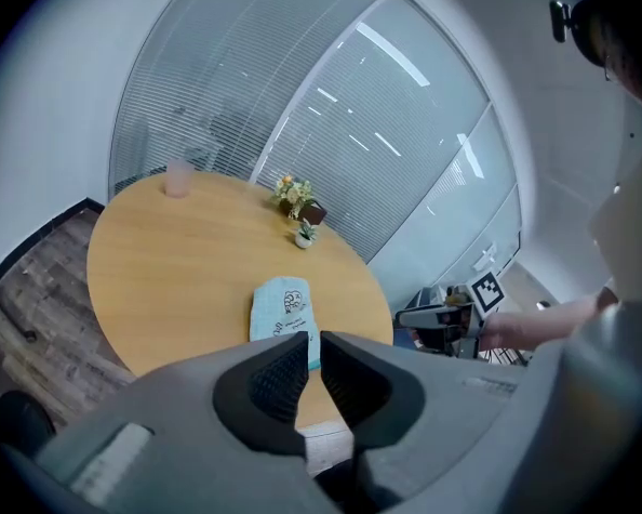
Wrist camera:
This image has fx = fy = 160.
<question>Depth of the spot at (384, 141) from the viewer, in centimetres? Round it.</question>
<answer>~87 cm</answer>
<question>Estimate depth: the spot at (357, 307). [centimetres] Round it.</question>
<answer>~51 cm</answer>
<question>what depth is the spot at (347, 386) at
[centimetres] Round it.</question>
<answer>~8 cm</answer>
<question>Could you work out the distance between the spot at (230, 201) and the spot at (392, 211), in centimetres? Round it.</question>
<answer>~112 cm</answer>
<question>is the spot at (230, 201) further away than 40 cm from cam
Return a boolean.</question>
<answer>True</answer>
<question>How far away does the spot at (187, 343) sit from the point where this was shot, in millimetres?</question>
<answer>~184 mm</answer>
